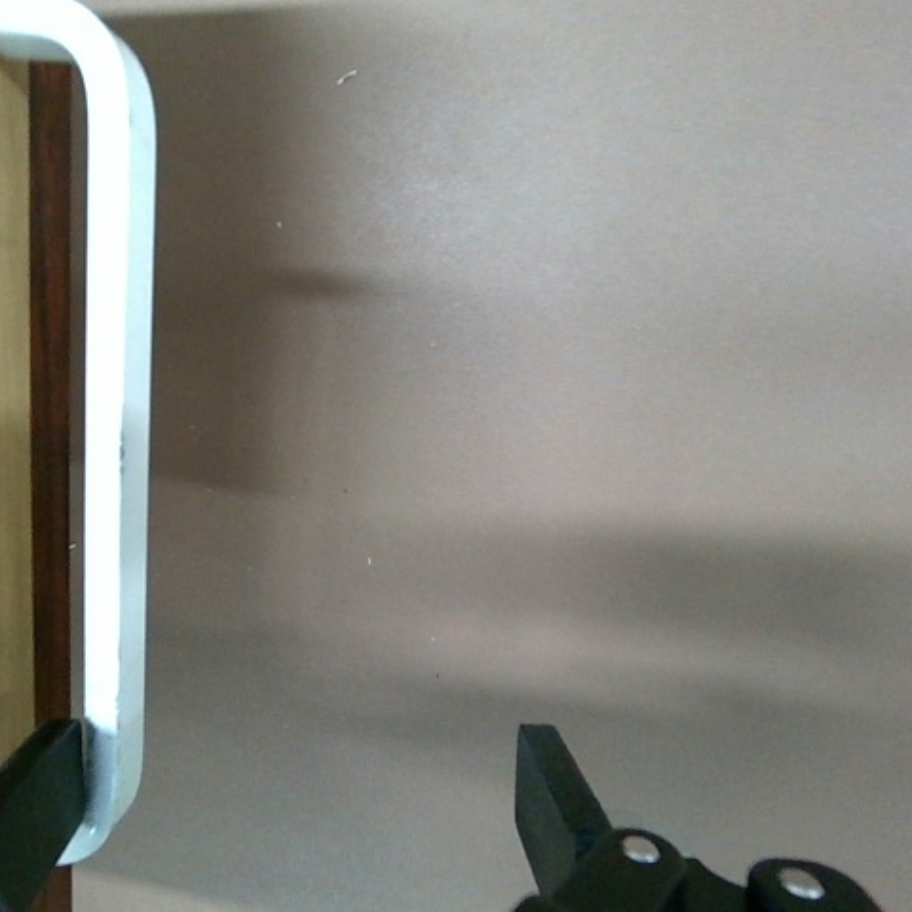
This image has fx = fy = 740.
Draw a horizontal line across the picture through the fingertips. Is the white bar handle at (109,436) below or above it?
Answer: above
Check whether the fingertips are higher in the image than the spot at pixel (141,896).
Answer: yes
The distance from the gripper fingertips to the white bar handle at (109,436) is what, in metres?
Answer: 0.081 m
